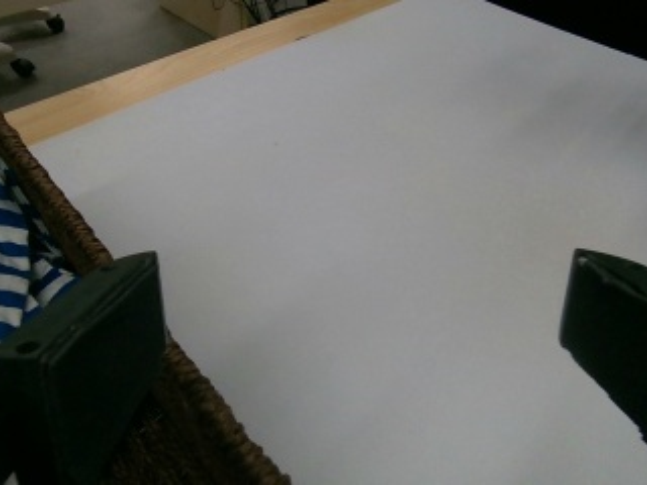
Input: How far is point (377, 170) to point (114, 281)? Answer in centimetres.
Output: 29.9
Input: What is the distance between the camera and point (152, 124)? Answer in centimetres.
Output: 38.2
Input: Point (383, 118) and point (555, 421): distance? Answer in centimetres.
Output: 28.4
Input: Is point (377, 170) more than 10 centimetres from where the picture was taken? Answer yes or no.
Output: yes
